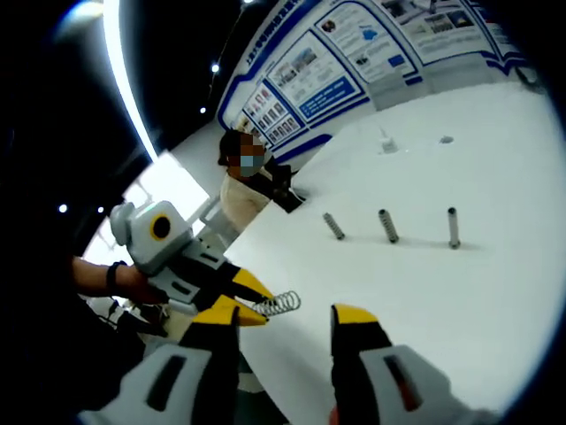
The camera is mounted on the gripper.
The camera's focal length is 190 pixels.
The real-world distance between the point at 219,209 and the point at 180,142 is approximately 390 cm.
Along the camera's viewing axis, the point at 219,209 is 105 cm out.
Weighing the point at 323,83 against the point at 180,142 for camera distance, the nearer is the point at 323,83.
